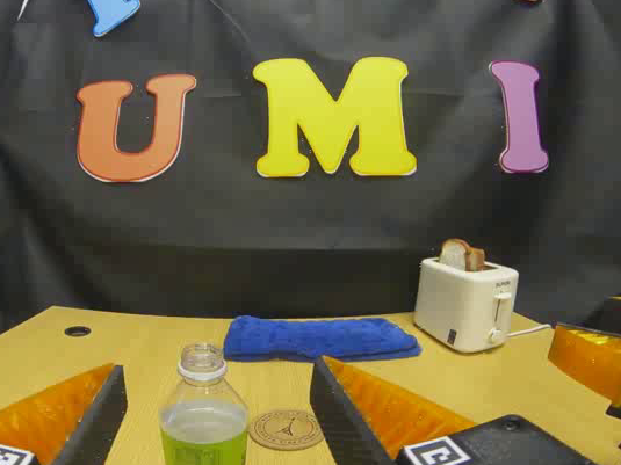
Taking depth into account, what's the distance between the coaster at 286,429 and point 153,216? (in mm)
=> 529 millimetres.
The coaster at 286,429: less than 200 millimetres from camera?
=> No.
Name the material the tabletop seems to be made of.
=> Light wood
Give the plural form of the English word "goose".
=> Geese
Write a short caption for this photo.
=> Robot gripper facing a tabletop with a toaster
Can you tell me which is farther away, point 81,53 or point 20,331?
=> Point 81,53.
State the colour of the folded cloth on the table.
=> Blue
